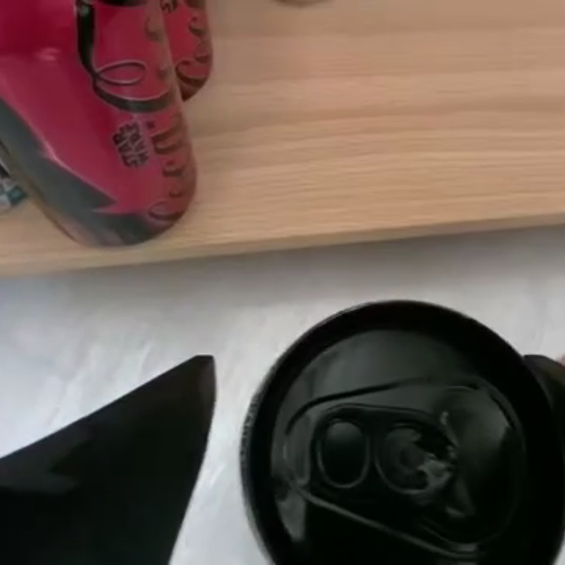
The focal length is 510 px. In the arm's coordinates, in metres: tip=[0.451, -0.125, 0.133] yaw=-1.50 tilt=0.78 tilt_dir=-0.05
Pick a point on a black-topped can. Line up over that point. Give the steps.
Black-topped can: pixel (404, 432)
Spot straight below the gripper: (362, 375)
Gap right in the image ≈ 0.003 m
Gap up in the image ≈ -0.015 m
Image right, in the arm's axes = (cos(yaw), sin(yaw)) = (cos(-1.50), sin(-1.50)) = (0.071, -0.997)
Image up, in the arm's axes = (-sin(yaw), cos(yaw)) = (0.997, 0.071)
Move = gap right · image right + gap up · image up = 0.003 · (0.071, -0.997) + (-0.015) · (0.997, 0.071) = (-0.015, -0.004) m
New position = tip + move = (0.451, -0.125) + (-0.015, -0.004) = (0.436, -0.129) m
Length of the move = √((-0.015)² + (-0.004)²) = 0.016 m
Lined up before the move (within 0.02 m)? 0.016 < 0.02, so yes
